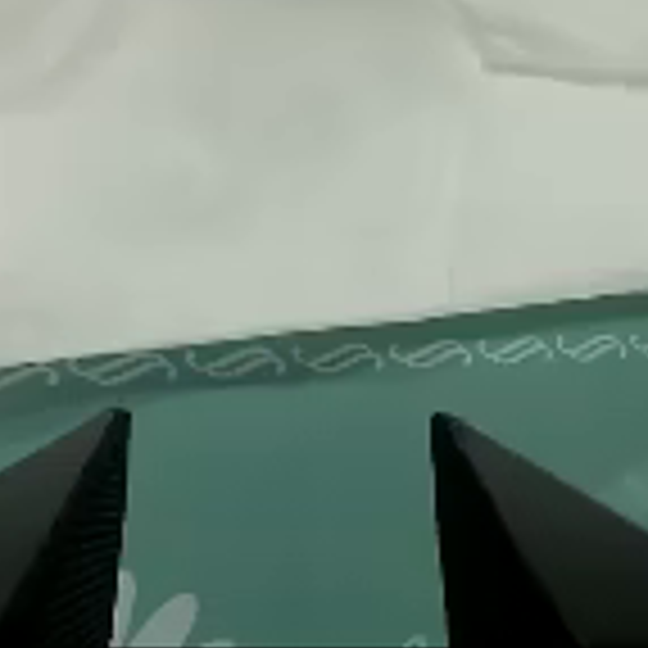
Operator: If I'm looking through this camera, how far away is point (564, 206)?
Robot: 378 millimeters
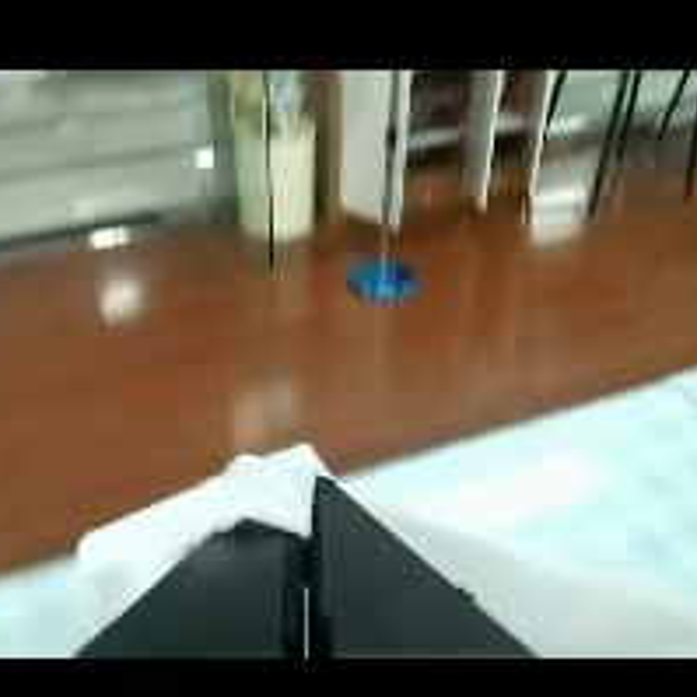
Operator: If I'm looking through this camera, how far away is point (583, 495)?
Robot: 993 millimeters
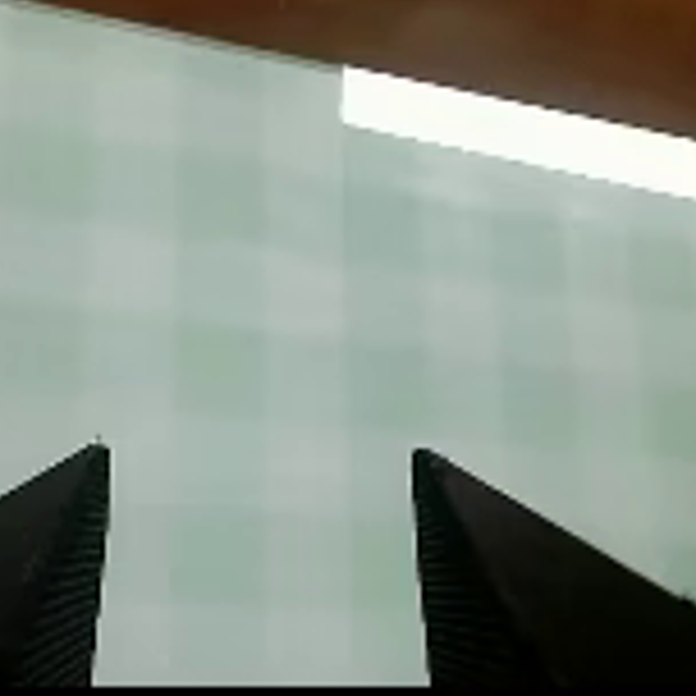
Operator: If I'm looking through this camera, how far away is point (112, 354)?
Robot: 451 millimeters
